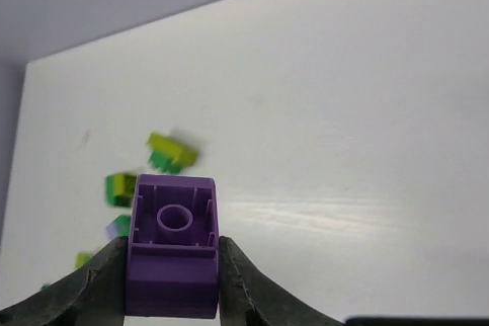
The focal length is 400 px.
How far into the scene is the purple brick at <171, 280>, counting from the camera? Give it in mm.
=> 130 mm
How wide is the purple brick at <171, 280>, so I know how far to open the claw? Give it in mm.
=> 30 mm
